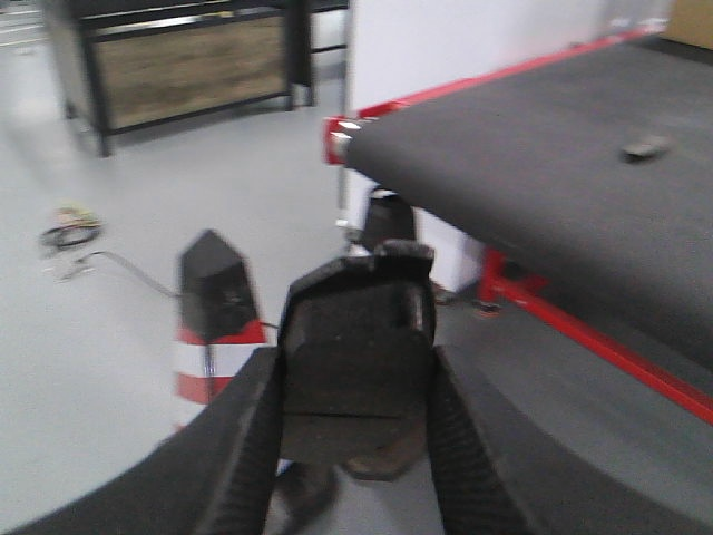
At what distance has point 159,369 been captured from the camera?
165.4cm

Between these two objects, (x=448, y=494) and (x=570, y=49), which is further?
(x=570, y=49)

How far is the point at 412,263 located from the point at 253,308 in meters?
0.933

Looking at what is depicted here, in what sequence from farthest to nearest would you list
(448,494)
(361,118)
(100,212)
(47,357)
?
(100,212) > (47,357) > (361,118) > (448,494)

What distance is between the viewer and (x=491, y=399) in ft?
0.310

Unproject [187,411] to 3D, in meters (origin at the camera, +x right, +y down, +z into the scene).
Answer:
(-0.328, 0.317, 1.082)

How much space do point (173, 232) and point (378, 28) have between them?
1.214m

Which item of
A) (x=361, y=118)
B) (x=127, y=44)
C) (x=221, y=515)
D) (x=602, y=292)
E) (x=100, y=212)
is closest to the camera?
(x=221, y=515)

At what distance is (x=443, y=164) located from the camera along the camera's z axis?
89.9 cm

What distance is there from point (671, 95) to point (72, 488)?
5.262 ft

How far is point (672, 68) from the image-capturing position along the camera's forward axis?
1281mm

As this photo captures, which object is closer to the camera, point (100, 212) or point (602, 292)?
point (602, 292)

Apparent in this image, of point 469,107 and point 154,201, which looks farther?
point 154,201

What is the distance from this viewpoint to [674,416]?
1507 millimetres

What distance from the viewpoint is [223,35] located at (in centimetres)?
294.0

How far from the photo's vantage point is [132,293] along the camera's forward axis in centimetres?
195.7

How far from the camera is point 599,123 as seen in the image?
1.018 m

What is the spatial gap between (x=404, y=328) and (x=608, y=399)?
1661mm

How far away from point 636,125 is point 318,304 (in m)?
1.057

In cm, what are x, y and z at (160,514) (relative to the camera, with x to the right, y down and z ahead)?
(-2.2, 3.0, 6.2)

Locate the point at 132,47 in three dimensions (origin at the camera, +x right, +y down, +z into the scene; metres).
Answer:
(-1.093, -0.990, 2.711)

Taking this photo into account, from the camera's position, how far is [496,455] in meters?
0.076

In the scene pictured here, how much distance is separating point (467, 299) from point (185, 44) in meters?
1.996
